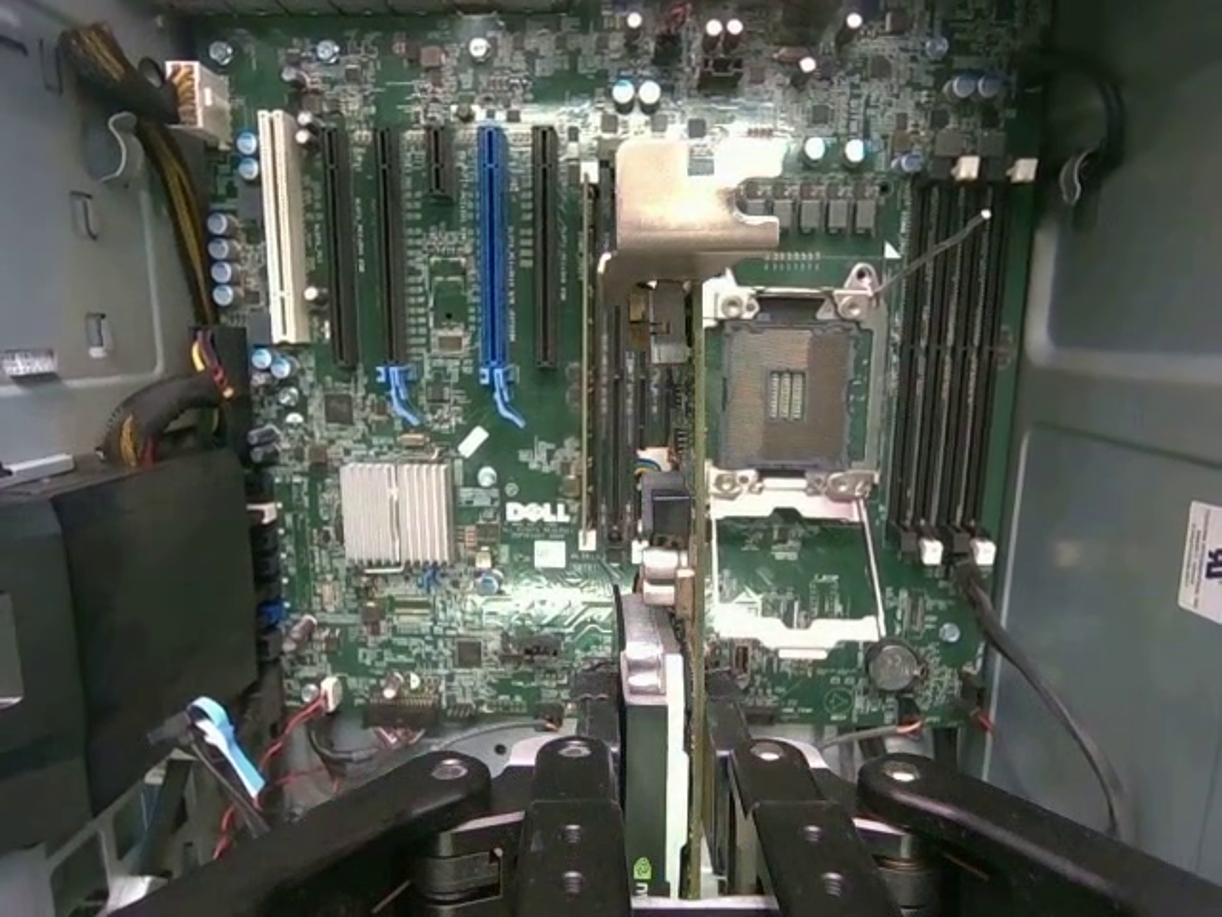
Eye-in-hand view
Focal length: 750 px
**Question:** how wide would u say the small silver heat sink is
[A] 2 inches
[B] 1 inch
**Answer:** [A] 2 inches

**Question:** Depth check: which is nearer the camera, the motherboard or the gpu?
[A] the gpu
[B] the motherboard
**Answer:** [A] the gpu

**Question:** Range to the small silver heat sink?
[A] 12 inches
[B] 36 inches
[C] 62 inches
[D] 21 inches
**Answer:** [A] 12 inches

